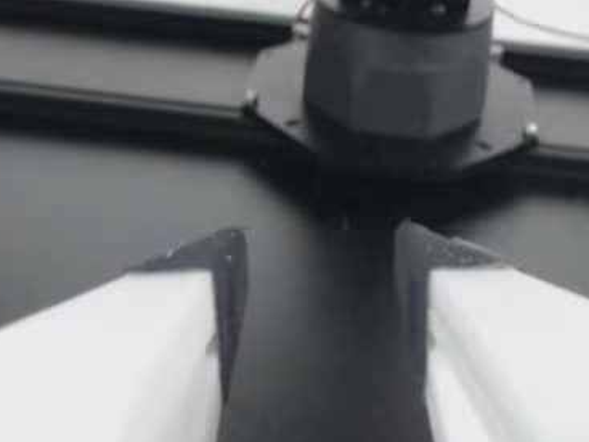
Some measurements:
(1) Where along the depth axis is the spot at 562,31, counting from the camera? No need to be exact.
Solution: 88 centimeters
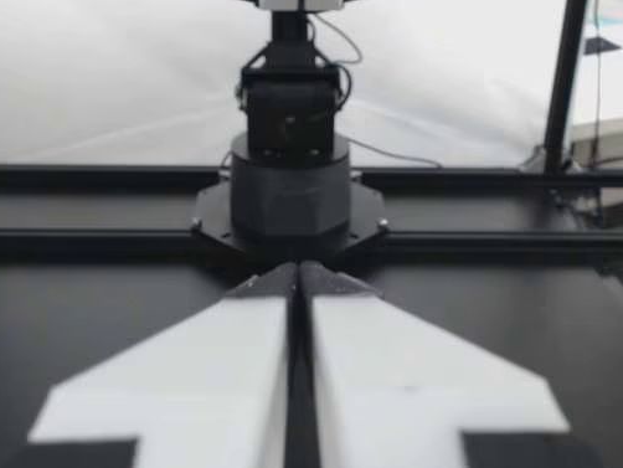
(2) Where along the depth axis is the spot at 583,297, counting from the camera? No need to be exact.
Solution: 72 centimeters
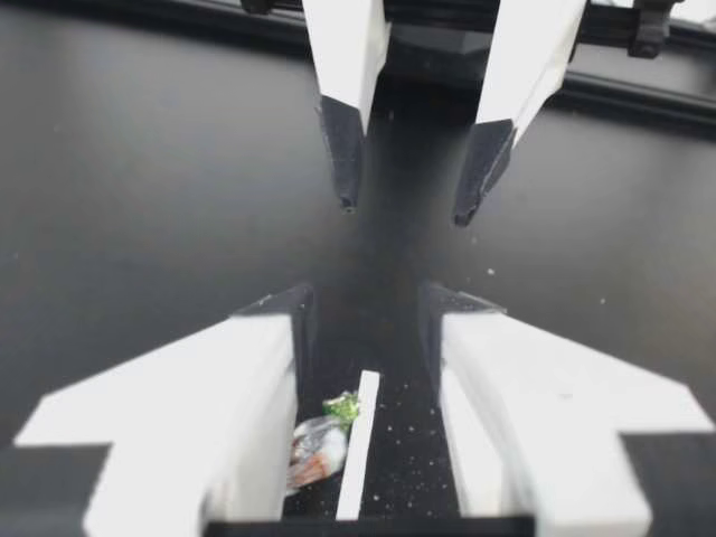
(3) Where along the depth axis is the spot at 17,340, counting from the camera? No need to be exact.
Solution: 35 centimeters
